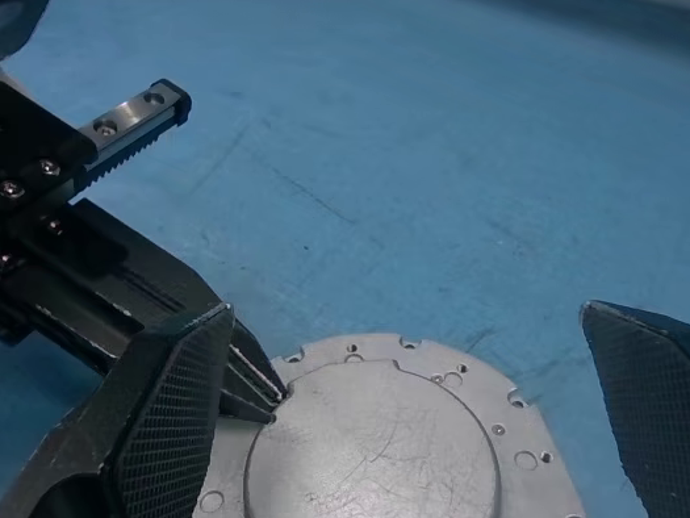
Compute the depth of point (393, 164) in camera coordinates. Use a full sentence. Along the camera's viewing axis, point (393, 164) is 27.7 cm out.
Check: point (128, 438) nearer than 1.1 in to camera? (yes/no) No.
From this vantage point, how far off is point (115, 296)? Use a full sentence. Point (115, 296) has a depth from the camera of 12.6 cm.
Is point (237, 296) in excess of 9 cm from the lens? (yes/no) Yes.
